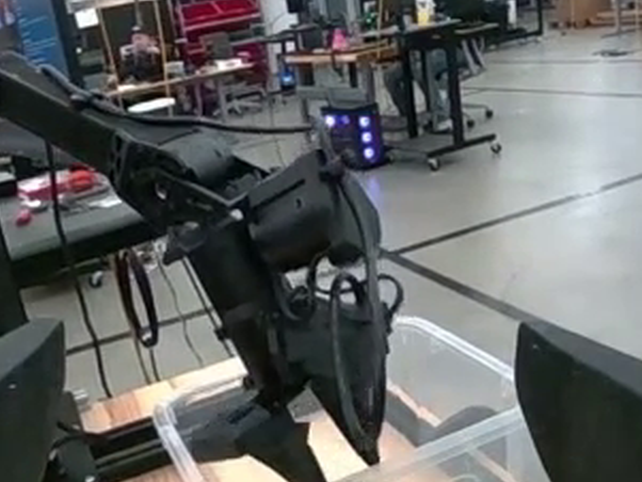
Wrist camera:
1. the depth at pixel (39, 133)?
It's roughly 50.3 cm from the lens.
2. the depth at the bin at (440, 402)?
It's roughly 65.4 cm from the lens.
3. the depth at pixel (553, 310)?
It's roughly 278.9 cm from the lens.
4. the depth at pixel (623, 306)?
It's roughly 277.7 cm from the lens.
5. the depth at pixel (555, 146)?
It's roughly 482.8 cm from the lens.
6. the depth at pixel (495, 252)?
It's roughly 337.8 cm from the lens.
